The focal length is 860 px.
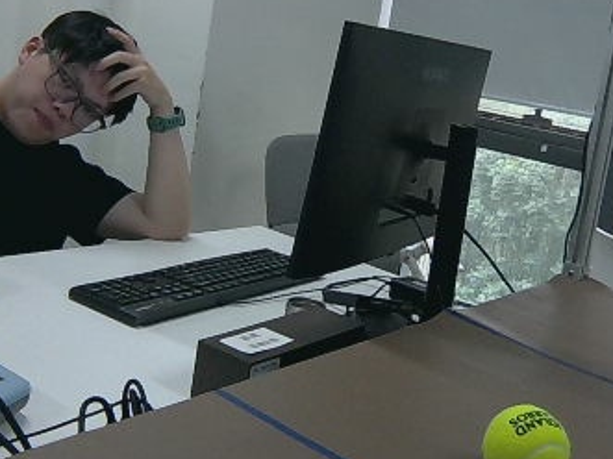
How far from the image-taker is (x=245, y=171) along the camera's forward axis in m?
2.598

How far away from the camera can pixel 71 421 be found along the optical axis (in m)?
0.850

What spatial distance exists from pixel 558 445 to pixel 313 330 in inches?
18.15

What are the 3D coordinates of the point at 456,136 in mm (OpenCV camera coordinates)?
(208, -130, 1176)

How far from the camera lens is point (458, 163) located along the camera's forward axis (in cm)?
118.4

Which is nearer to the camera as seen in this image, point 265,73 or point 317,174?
point 317,174

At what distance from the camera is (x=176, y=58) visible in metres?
2.385

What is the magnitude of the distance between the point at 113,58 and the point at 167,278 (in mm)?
355

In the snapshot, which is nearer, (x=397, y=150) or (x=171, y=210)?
(x=397, y=150)

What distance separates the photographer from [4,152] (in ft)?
4.723

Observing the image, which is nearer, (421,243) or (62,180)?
(421,243)

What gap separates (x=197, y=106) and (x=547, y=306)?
55.02 inches

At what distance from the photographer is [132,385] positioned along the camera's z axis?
837 millimetres

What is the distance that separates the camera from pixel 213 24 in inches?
91.81

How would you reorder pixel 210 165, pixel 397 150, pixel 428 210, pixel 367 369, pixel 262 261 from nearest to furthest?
pixel 367 369 → pixel 397 150 → pixel 428 210 → pixel 262 261 → pixel 210 165

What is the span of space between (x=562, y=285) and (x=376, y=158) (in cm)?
41.6

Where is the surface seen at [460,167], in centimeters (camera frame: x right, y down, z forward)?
(21.4, -8.6, 118.5)

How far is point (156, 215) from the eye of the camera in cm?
157.0

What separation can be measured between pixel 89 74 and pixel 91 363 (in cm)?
50.9

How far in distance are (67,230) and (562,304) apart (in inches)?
33.82

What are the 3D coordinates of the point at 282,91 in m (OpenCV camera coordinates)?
(-0.075, -0.426, 2.641)

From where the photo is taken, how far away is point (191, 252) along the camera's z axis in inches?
61.85

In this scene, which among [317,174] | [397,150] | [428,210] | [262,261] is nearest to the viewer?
[317,174]
